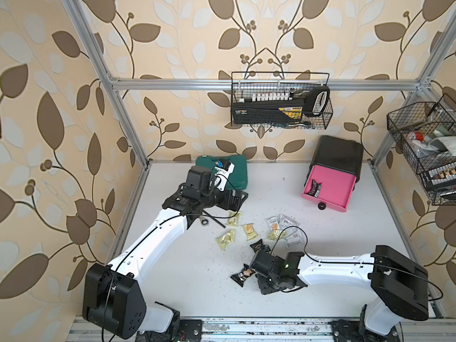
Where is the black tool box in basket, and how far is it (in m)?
(260, 108), 0.834 m
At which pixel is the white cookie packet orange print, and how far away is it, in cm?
(273, 222), 99.3 cm
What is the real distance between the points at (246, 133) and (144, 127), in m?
0.471
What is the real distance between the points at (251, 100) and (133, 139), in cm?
62.9
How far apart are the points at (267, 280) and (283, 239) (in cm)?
23.9
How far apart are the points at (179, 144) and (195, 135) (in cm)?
10.6
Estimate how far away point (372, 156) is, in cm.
124.3
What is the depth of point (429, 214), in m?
0.914
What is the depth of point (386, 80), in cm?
93.3
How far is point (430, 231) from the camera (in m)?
0.911
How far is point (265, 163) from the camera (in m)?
1.248
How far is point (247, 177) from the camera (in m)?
1.153
